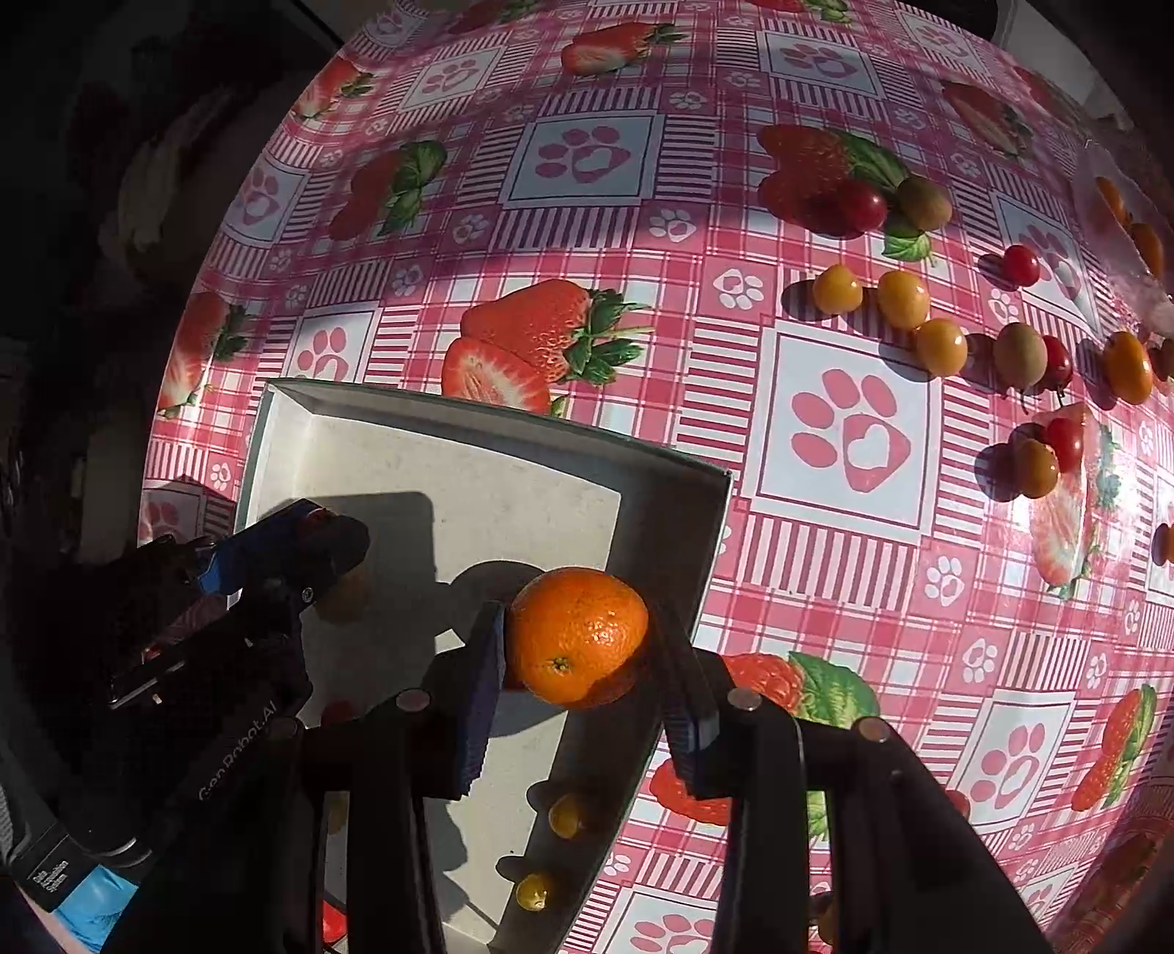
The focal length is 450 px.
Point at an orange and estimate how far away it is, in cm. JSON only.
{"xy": [578, 637], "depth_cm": 10.2}
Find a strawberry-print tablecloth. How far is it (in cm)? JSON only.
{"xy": [588, 162], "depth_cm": 17.6}
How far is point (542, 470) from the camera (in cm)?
17.0
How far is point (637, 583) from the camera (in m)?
0.156
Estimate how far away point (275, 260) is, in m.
0.229
